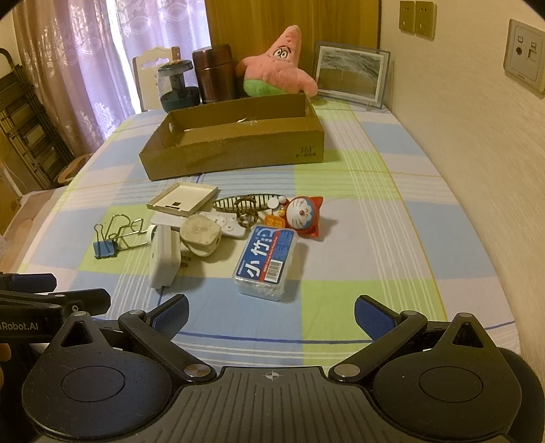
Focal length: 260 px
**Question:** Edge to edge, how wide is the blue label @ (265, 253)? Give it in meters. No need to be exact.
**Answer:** 0.05 m

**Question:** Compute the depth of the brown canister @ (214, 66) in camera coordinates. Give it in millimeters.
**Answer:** 557 mm

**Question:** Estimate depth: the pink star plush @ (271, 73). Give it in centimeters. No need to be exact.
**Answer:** 55 cm

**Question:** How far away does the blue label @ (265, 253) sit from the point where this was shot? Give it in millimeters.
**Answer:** 283 mm

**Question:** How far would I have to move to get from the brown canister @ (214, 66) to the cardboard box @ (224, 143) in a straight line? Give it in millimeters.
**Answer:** 338 mm

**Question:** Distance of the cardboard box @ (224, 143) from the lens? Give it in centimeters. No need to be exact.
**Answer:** 40 cm

